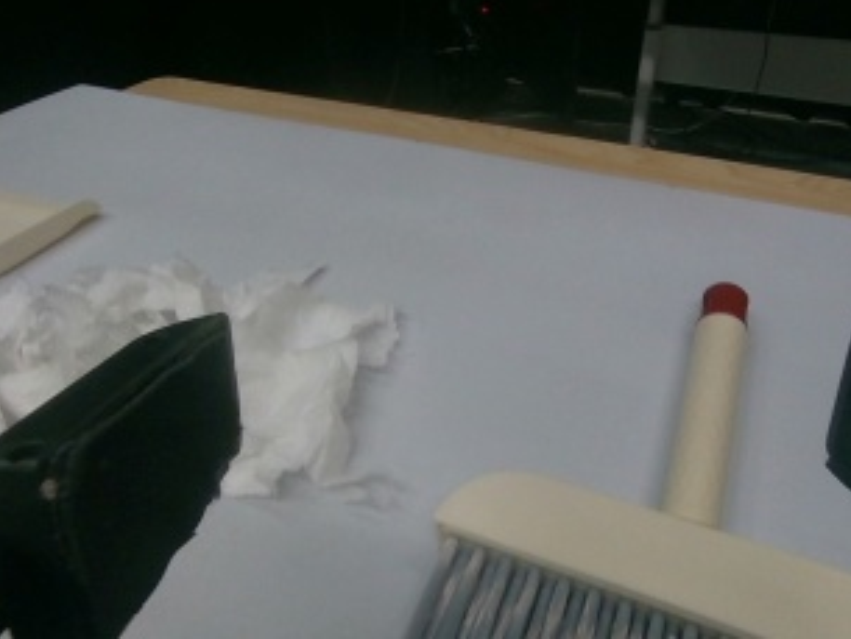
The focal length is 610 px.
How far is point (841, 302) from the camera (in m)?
0.318
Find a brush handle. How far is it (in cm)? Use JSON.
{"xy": [696, 481], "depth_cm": 22.8}
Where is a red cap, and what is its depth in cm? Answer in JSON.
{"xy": [724, 299], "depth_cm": 28.8}
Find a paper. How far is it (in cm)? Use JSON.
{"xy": [26, 339], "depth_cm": 27.9}
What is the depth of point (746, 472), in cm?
23.9
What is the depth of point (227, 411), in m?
0.083
